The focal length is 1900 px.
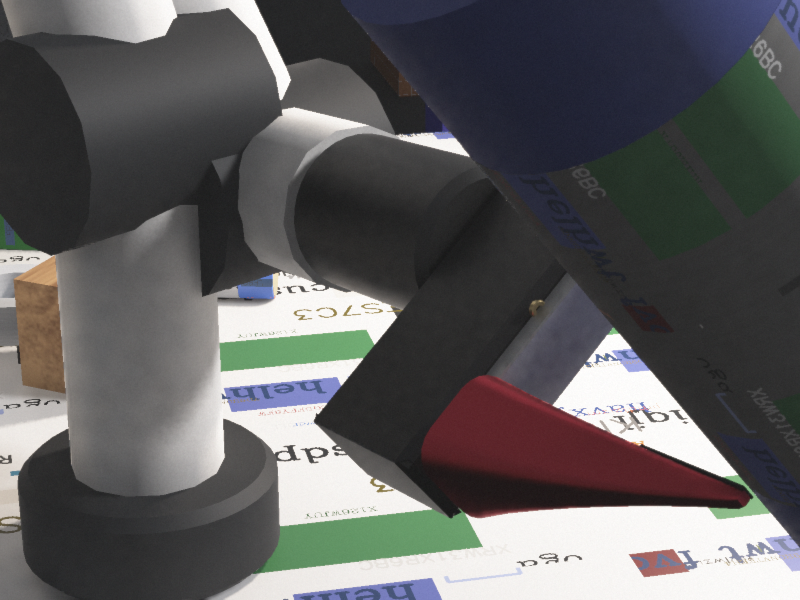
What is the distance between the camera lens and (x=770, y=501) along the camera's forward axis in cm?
42.0

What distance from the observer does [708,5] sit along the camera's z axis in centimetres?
32.9

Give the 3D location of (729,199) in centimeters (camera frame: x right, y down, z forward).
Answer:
(6.0, -1.8, 34.7)

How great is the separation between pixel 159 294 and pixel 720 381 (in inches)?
11.18

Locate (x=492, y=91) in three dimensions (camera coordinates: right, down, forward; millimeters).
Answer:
(16, -37, 336)

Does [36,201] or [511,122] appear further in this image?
[36,201]

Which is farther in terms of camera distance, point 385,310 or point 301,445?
point 385,310

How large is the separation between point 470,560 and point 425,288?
18.0 cm

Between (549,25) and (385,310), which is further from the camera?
(385,310)

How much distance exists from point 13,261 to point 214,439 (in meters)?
0.331

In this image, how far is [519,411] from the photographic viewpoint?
472 mm

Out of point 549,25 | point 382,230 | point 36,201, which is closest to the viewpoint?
point 549,25

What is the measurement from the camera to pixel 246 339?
0.866 meters

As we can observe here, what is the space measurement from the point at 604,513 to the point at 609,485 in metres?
0.270

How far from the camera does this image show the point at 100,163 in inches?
22.97

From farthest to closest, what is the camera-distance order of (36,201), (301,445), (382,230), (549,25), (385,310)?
(385,310) > (301,445) > (36,201) > (382,230) > (549,25)

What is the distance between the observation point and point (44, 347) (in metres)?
0.808

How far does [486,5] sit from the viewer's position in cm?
32.1

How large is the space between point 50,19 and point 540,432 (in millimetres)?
235

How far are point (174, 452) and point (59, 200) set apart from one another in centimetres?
10.2

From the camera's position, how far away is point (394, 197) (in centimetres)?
54.9

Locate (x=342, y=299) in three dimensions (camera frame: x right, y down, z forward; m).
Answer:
(-0.028, 0.000, 0.910)

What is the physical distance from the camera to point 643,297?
0.369 metres
